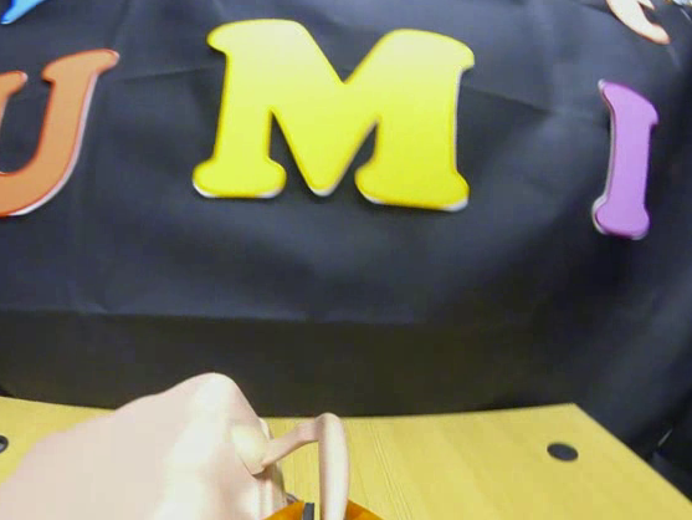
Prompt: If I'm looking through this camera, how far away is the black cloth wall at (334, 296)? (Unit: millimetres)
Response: 462 millimetres

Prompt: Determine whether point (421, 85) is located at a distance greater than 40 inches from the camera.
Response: no

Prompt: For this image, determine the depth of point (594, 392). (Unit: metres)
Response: 0.554 metres

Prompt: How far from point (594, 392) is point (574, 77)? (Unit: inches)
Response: 23.6 inches

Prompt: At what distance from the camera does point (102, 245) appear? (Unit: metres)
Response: 0.412 metres

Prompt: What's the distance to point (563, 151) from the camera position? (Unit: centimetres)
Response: 48.9 centimetres

